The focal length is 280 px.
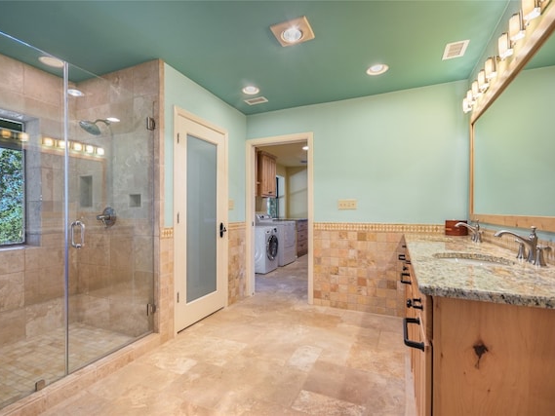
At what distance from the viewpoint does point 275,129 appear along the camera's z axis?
3.48 meters

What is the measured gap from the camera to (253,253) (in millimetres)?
3606

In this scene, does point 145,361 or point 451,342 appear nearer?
point 451,342

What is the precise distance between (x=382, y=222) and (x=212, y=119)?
2131mm

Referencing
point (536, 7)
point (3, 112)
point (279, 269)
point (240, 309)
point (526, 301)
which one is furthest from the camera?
point (279, 269)

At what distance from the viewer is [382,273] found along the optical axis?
2988 mm

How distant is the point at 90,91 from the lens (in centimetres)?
252

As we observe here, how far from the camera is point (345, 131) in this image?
3.17 meters

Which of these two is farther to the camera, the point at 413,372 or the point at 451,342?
the point at 413,372

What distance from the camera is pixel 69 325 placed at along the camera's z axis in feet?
8.02

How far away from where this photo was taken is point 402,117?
2.94 m

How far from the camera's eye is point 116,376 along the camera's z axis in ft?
6.04

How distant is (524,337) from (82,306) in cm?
314

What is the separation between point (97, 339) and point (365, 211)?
280 centimetres

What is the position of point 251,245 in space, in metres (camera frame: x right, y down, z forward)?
(-0.35, 0.48, 3.58)

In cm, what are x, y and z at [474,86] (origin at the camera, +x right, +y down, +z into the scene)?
(156, -97, 227)

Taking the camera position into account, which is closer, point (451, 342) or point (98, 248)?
point (451, 342)

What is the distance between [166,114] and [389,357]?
105 inches

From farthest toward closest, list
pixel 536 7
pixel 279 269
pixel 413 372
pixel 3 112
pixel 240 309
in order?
pixel 279 269
pixel 240 309
pixel 3 112
pixel 413 372
pixel 536 7

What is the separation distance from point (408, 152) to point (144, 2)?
2.58m

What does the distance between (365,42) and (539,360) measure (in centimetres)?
206

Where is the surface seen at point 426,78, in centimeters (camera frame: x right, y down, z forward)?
(140, -122, 267)

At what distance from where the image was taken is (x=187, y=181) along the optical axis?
264 cm
